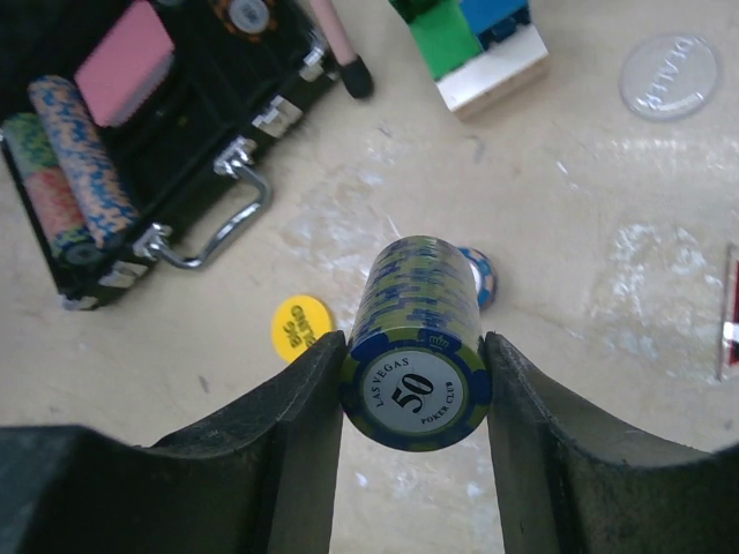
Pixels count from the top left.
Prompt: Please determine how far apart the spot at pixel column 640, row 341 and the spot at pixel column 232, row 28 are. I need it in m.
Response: 0.356

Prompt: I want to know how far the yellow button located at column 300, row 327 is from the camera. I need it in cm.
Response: 36.0

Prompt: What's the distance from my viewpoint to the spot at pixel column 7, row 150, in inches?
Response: 19.2

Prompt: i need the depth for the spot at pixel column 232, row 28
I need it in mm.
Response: 387

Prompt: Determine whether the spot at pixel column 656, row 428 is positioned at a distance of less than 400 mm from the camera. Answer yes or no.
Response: Yes.

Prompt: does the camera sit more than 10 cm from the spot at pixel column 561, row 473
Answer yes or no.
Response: No.

